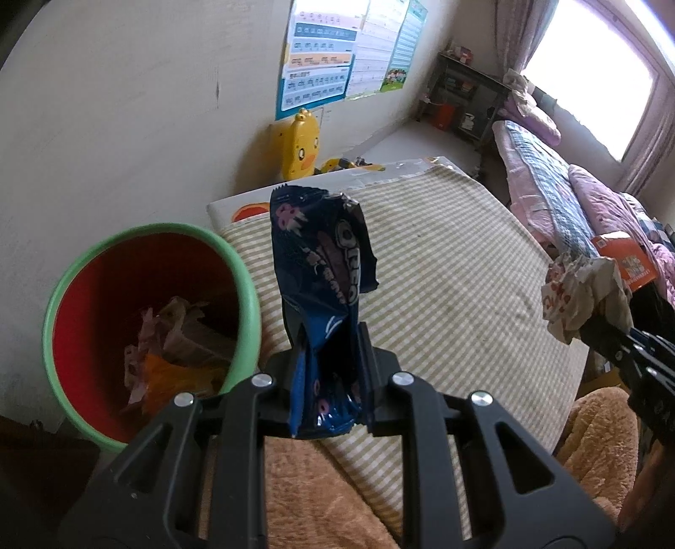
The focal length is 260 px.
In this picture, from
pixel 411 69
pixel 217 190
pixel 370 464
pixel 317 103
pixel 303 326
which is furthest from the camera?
pixel 411 69

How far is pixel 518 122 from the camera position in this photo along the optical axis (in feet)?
4.88

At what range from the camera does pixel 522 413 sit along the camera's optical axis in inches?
8.37

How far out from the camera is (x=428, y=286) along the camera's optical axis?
11.85 inches

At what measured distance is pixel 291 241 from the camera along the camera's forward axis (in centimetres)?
11.6

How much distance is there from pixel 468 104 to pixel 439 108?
1.025ft

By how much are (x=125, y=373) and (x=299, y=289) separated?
331mm

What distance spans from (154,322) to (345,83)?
3.107ft

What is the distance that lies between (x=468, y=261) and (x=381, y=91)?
1.17 m

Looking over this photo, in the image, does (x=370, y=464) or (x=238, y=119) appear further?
(x=238, y=119)

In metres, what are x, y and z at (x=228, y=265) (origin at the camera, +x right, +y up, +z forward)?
(-0.096, -0.001, 0.221)

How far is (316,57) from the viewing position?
22.33 inches

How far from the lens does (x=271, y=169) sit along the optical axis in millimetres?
747

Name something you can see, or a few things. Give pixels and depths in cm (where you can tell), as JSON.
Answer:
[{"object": "brown plush blanket", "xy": [295, 498]}, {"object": "blue Oreo wrapper", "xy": [321, 270], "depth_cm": 11.5}]

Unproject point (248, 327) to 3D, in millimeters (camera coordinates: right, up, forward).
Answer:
(-67, -48, 190)

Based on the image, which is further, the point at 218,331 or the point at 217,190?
the point at 217,190

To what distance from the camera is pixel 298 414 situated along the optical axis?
70 mm

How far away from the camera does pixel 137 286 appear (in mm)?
270
